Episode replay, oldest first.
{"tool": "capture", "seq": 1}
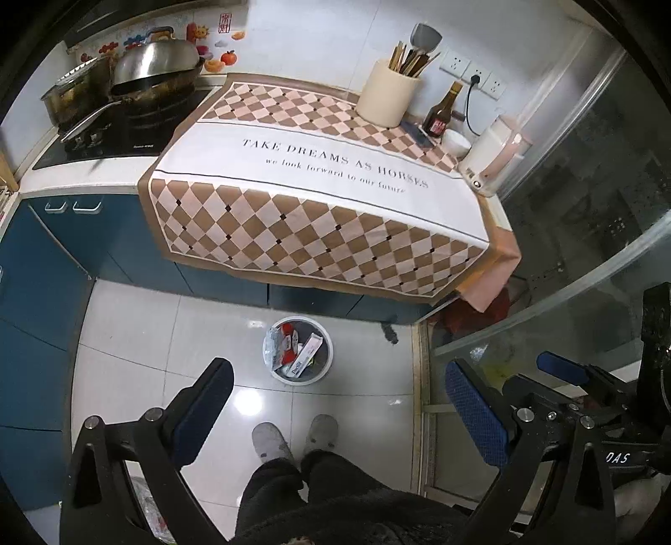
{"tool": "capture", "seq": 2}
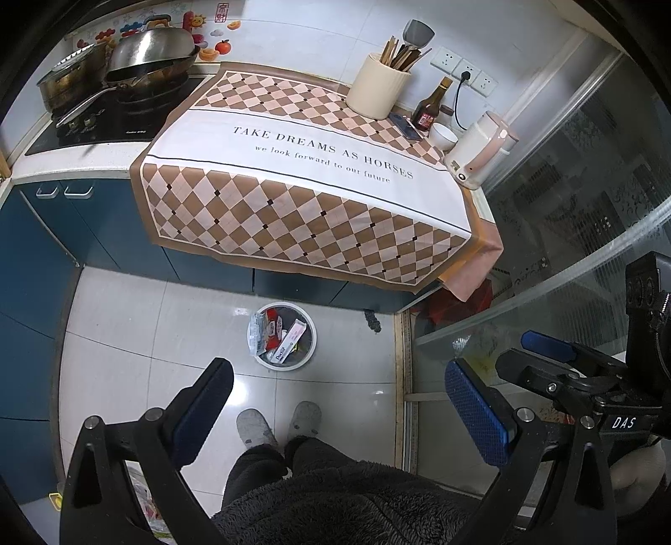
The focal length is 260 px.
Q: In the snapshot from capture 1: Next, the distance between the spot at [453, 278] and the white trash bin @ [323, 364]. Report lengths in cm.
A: 52.9 centimetres
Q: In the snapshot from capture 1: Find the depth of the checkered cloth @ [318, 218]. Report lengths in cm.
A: 50.2 centimetres
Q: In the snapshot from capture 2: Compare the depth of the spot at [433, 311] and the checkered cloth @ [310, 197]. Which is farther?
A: the spot at [433, 311]
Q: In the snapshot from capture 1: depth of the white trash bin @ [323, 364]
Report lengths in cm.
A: 87.3 centimetres
